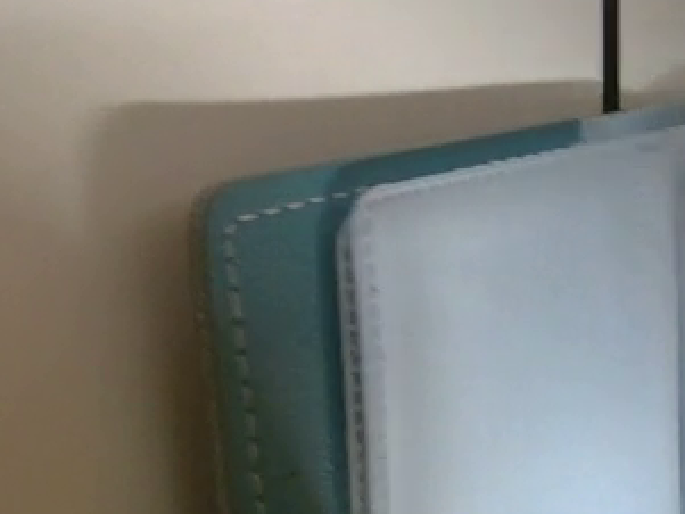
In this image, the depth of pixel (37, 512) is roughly 3.3 inches.
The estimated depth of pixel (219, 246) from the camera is 3.3 inches.
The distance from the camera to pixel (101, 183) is 3.4 inches.
